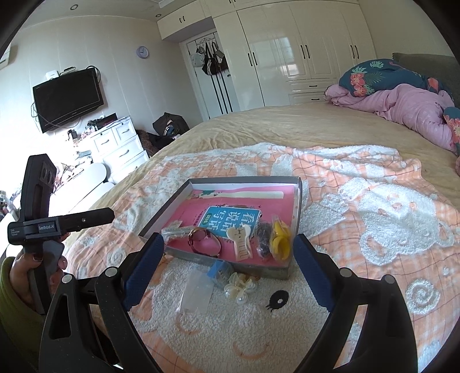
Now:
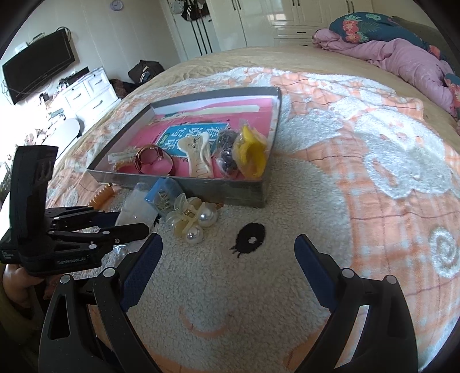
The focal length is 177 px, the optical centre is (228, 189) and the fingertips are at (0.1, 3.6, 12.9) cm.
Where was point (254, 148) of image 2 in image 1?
[283, 241]
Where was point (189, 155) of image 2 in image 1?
[236, 243]
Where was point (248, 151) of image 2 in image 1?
[279, 243]
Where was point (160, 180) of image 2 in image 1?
[217, 261]
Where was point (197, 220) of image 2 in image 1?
[245, 290]
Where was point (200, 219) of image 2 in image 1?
[247, 289]
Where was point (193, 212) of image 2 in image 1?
[242, 285]
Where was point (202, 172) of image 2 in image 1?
[243, 253]
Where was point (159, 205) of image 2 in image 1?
[219, 280]
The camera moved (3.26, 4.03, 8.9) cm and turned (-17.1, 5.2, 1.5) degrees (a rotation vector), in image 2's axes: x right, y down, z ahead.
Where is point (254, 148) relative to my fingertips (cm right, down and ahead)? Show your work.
Match in image 1: (283, 241)
Lens distortion: too large to triangulate
Depth by eye ≈ 17.4 cm
Right of the camera = (x - centre x) * depth / focal length = (254 - 228) * 17.4 / 177 = 2.6 cm
Down from the camera = (y - centre y) * depth / focal length = (148 - 189) * 17.4 / 177 = -4.0 cm
Offset = (right, down, depth) - fingertips = (2.6, -4.0, 17.4) - (0.1, 3.6, 12.9) = (2.5, -7.6, 4.5) cm
Between the fingers? no
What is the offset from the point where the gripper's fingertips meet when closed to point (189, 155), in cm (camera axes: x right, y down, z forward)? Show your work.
Match in image 1: (236, 243)
Lens distortion: too large to triangulate
Depth by eye ≈ 19.0 cm
Right of the camera = (x - centre x) * depth / focal length = (189 - 228) * 19.0 / 177 = -4.2 cm
Down from the camera = (y - centre y) * depth / focal length = (155 - 189) * 19.0 / 177 = -3.6 cm
Offset = (right, down, depth) - fingertips = (-4.2, -3.6, 19.0) - (0.1, 3.6, 12.9) = (-4.3, -7.2, 6.1) cm
Between the fingers? no
